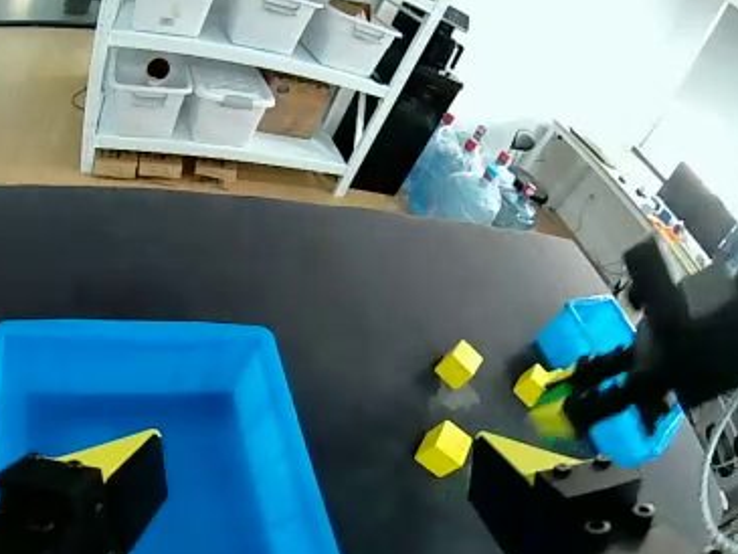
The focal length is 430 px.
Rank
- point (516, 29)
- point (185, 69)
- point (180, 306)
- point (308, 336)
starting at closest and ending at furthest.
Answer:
point (180, 306) → point (308, 336) → point (185, 69) → point (516, 29)

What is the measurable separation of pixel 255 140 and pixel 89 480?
1717mm

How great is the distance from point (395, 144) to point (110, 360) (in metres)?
1.834

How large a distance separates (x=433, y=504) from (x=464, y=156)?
69.73 inches

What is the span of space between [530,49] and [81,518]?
2.790 meters

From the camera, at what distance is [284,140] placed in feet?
5.684

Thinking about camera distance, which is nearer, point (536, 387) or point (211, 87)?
point (536, 387)

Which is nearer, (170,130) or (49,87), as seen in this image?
(170,130)

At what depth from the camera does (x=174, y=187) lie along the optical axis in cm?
147.3

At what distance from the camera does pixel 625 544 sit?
0.053 meters

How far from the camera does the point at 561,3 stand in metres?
2.002

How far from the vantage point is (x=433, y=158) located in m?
1.986

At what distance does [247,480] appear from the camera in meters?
0.246

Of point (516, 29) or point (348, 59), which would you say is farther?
point (516, 29)

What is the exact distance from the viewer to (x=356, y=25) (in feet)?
4.340

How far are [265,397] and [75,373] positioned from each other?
0.395 ft

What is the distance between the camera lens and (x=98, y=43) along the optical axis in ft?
3.240

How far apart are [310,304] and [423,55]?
1.648 meters

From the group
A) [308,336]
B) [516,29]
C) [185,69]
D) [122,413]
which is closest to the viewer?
[122,413]

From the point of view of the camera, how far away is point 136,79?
1154 mm

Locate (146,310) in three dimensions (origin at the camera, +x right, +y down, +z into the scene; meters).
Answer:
(-0.171, 0.026, 0.297)

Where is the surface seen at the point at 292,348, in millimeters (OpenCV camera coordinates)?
(-63, 59, 343)

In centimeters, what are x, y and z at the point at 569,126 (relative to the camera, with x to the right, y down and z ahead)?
(149.3, -109.1, 274.4)
